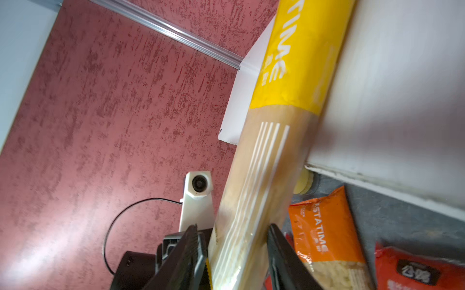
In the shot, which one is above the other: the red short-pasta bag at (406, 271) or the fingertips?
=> The fingertips.
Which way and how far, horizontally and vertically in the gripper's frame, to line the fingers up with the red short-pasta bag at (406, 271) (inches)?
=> Right 10.7 inches / down 7.6 inches.
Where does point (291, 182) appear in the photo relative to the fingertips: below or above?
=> Above.
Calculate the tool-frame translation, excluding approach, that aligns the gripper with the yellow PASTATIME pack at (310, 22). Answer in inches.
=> Right 1.7 inches / up 4.0 inches.
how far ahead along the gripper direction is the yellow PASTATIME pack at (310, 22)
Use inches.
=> 1.6 inches.
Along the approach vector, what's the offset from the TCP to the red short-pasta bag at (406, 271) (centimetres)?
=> 7.4 centimetres.
